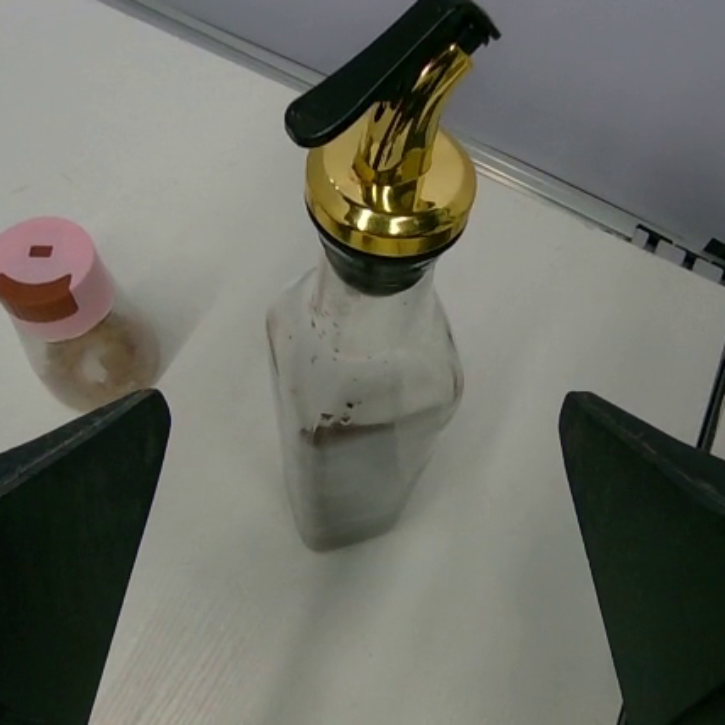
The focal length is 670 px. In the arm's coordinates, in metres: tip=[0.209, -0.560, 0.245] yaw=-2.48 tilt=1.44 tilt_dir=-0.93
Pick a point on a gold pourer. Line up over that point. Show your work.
Gold pourer: pixel (392, 183)
Going straight down, the gripper lands at: (316, 589)
Gap right in the picture ≈ 0.000 m
Gap up in the picture ≈ 0.024 m
Picture right, in the arm's axes = (cos(yaw), sin(yaw)) = (cos(-2.48), sin(-2.48)) = (-0.789, -0.614)
Picture up, in the arm's axes = (-sin(yaw), cos(yaw)) = (0.614, -0.789)
Move = gap right × picture right + gap up × picture up = 0.000 × (-0.789, -0.614) + 0.024 × (0.614, -0.789) = (0.015, -0.019) m
New position = tip + move = (0.209, -0.560) + (0.015, -0.019) = (0.224, -0.579) m
Length of the move = √(0.015² + (-0.019)²) = 0.024 m
Lined up to begin with (within 0.02 m)? 0.024 ≥ 0.02, so no
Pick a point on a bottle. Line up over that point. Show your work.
Bottle: pixel (92, 348)
Going straight down, the gripper lands at: (316, 589)
Gap right in the picture ≈ -0.117 m
Gap up in the picture ≈ 0.097 m
Picture right, in the arm's axes = (cos(yaw), sin(yaw)) = (cos(-2.48), sin(-2.48)) = (-0.789, -0.614)
Picture up, in the arm's axes = (-sin(yaw), cos(yaw)) = (0.614, -0.789)
Move = gap right × picture right + gap up × picture up = -0.117 × (-0.789, -0.614) + 0.097 × (0.614, -0.789) = (0.152, -0.005) m
New position = tip + move = (0.209, -0.560) + (0.152, -0.005) = (0.361, -0.565) m
Length of the move = √(0.152² + (-0.005)²) = 0.152 m
Lined up to begin with (within 0.02 m)? 0.152 ≥ 0.02, so no
